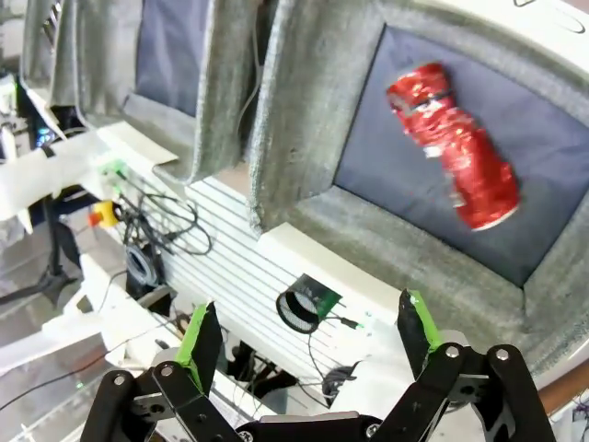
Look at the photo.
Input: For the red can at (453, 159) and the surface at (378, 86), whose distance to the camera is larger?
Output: The surface at (378, 86), by depth.
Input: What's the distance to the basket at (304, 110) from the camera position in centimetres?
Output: 28.1 centimetres.
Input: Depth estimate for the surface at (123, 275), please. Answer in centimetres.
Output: Looks like 95.1 centimetres.
